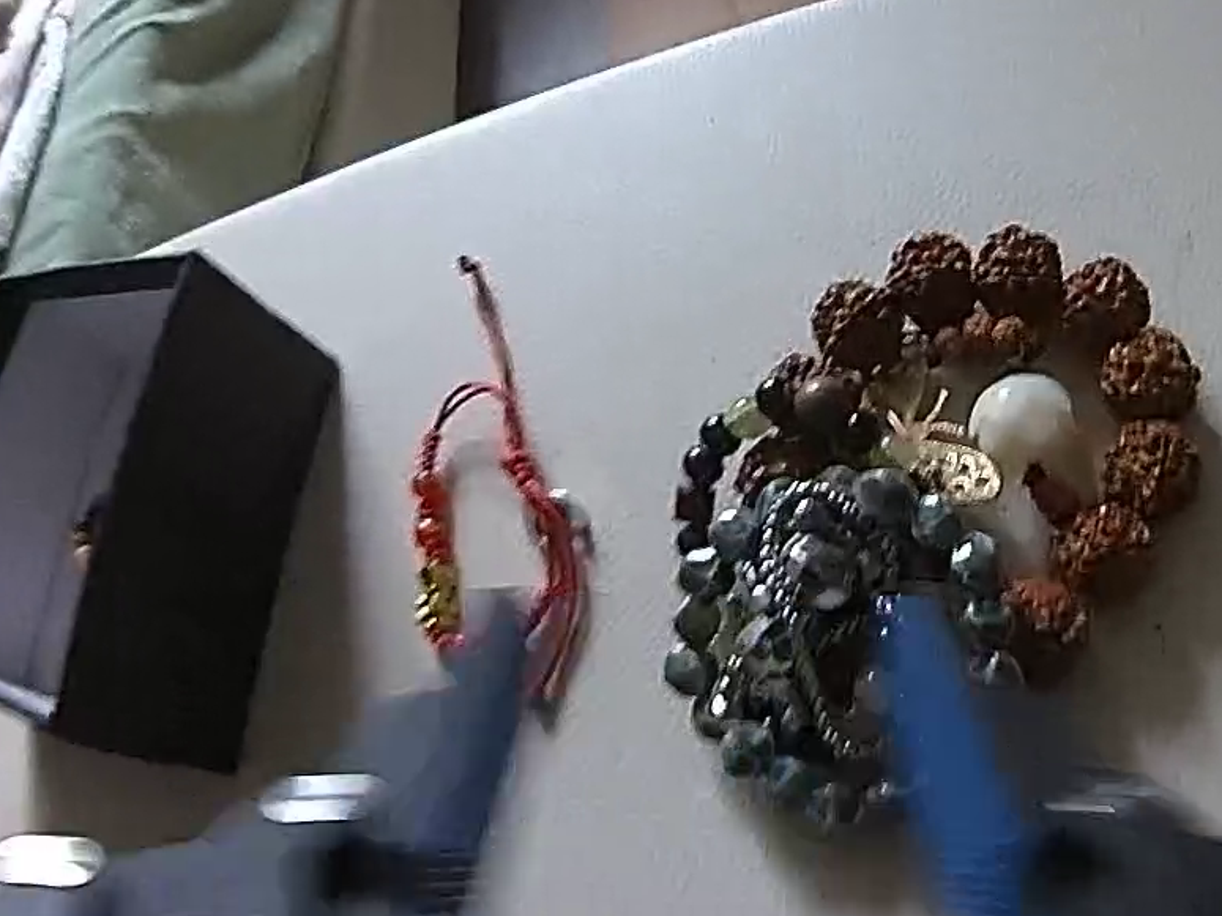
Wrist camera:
If the hand sits mid-frame, which side of it, left or right, has more room to spare because of the white bead at (1020, 418)?
Left

Relative to the black box at (57, 462), is the camera's pointing error a rightward one?
Yes

